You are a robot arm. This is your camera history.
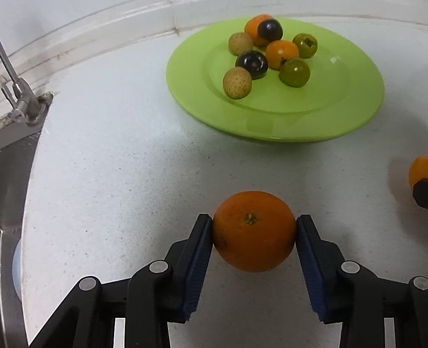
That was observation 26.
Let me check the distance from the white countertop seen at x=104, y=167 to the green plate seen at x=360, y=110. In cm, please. 21.9
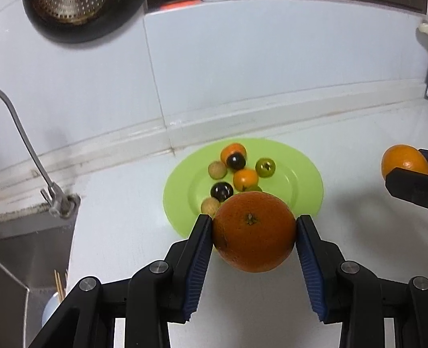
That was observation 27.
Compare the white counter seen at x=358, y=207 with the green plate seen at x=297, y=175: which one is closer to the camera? white counter
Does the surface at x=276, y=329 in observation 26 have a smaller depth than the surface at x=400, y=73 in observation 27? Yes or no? Yes
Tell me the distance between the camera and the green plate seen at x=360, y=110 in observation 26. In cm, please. 17.5
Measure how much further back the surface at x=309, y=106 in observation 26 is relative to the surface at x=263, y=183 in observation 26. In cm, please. 2.9
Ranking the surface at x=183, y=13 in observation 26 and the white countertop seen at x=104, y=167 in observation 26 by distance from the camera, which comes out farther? surface at x=183, y=13 in observation 26
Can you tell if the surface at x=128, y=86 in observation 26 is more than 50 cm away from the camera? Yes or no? No
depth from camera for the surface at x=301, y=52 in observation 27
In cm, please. 39.6
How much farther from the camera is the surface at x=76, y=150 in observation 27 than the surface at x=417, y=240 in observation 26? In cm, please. 29.9
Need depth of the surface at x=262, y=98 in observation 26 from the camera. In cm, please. 20.6
